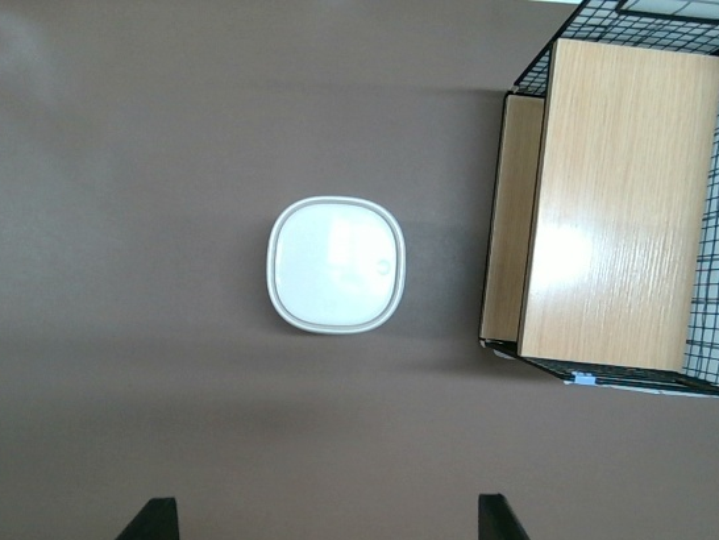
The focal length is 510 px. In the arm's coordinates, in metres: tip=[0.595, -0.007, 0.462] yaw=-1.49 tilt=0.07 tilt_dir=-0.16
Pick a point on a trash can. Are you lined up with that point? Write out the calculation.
Trash can: pixel (336, 265)
Spot straight below the gripper: (353, 338)
Error right in the image ~ -0.012 m
Error up in the image ~ 0.084 m
Image right, in the arm's axes = (cos(yaw), sin(yaw)) = (cos(-1.49), sin(-1.49)) = (0.081, -0.997)
Image up, in the arm's axes = (-sin(yaw), cos(yaw)) = (0.997, 0.081)
Move = error right * image right + error up * image up = -0.012 * (0.081, -0.997) + 0.084 * (0.997, 0.081) = (0.083, 0.019) m
Target = tip + move = (0.595, -0.007) + (0.083, 0.019) = (0.678, 0.012) m
Length of the move = sqrt(0.083**2 + 0.019**2) = 0.085 m
Lined up (within 0.02 m)? 0.085 >= 0.02, so no
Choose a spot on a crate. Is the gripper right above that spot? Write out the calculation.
Crate: pixel (615, 212)
Spot straight below the gripper: (353, 338)
Error right in the image ~ 0.244 m
Error up in the image ~ 0.127 m
Image right, in the arm's axes = (cos(yaw), sin(yaw)) = (cos(-1.49), sin(-1.49)) = (0.081, -0.997)
Image up, in the arm's axes = (-sin(yaw), cos(yaw)) = (0.997, 0.081)
Move = error right * image right + error up * image up = 0.244 * (0.081, -0.997) + 0.127 * (0.997, 0.081) = (0.146, -0.233) m
Target = tip + move = (0.595, -0.007) + (0.146, -0.233) = (0.741, -0.240) m
Length of the move = sqrt(0.146**2 + (-0.233)**2) = 0.275 m
Lined up (within 0.02 m)? 0.275 >= 0.02, so no
